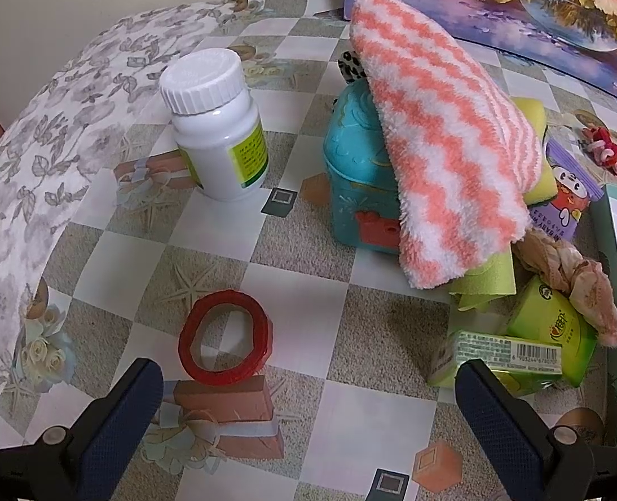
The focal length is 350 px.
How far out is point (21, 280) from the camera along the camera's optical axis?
0.234 metres

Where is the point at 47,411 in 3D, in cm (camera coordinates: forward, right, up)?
(18.1, -19.4, -11.7)

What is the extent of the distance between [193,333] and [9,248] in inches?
9.70

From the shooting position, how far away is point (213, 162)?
210 millimetres

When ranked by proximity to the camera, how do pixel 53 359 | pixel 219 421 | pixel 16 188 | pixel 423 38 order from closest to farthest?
pixel 423 38
pixel 219 421
pixel 53 359
pixel 16 188

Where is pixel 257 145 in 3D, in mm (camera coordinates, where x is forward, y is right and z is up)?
(220, -34, 70)

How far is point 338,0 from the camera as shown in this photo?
0.402 m

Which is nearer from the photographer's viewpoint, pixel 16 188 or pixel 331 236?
pixel 331 236

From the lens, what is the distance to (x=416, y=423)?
0.171m

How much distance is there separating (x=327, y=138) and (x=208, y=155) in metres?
0.082

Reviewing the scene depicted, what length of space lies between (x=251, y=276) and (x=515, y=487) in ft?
0.622

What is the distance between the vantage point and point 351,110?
0.168 metres

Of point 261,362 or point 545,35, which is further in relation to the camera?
point 545,35

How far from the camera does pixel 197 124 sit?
186mm

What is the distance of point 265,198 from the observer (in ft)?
0.825

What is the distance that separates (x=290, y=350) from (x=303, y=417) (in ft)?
0.132

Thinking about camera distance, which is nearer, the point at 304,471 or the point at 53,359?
the point at 304,471

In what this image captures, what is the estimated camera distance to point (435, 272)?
0.135 metres

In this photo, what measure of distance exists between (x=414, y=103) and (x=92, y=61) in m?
0.546

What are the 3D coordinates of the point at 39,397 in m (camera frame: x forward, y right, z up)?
(0.186, -0.204, -0.109)

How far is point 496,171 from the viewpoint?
11.8 centimetres

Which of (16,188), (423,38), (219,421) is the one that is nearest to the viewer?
(423,38)

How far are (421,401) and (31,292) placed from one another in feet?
1.026
